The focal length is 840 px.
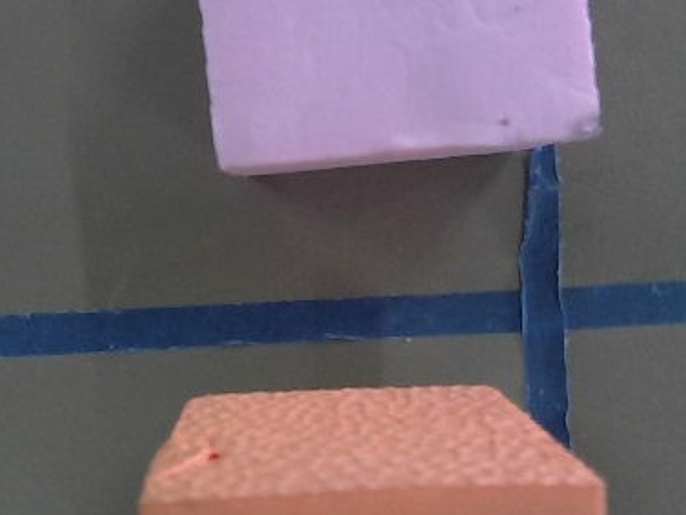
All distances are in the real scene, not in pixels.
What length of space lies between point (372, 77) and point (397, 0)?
13mm

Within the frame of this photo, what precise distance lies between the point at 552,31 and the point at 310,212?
77mm

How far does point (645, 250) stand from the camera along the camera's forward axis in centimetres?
19.8

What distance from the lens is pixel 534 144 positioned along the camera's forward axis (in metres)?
0.139

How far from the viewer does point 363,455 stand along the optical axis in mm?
115

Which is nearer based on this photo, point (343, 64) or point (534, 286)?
point (343, 64)

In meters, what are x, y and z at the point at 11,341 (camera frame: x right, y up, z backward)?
(-0.077, -0.019, -0.193)

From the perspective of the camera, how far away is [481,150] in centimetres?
14.1

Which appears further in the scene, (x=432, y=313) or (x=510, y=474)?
(x=432, y=313)

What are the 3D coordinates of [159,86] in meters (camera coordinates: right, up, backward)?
(-0.042, 0.039, -0.191)

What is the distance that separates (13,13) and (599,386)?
0.525 feet

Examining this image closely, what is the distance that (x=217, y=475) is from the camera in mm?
108

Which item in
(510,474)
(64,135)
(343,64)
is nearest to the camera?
(510,474)

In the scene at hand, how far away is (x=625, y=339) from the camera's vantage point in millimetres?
199

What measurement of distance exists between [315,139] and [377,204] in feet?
0.205

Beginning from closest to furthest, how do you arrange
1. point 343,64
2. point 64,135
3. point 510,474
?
point 510,474 → point 343,64 → point 64,135

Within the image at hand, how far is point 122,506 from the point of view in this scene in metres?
0.197

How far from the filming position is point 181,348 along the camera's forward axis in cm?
19.5

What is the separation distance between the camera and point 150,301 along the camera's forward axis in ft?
0.636

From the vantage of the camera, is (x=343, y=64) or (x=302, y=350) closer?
(x=343, y=64)

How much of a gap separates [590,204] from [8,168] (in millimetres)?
134

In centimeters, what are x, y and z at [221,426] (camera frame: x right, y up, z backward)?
(-1.8, -2.5, -12.8)
